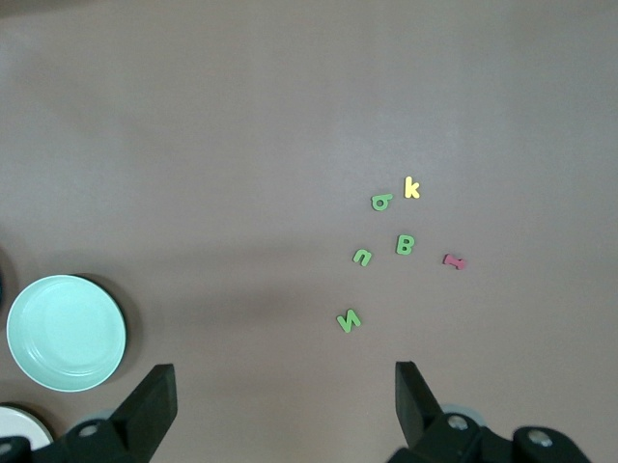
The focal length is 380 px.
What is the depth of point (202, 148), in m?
0.600
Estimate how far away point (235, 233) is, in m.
0.612
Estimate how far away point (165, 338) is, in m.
0.633
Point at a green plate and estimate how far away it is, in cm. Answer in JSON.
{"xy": [65, 325], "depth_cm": 62.7}
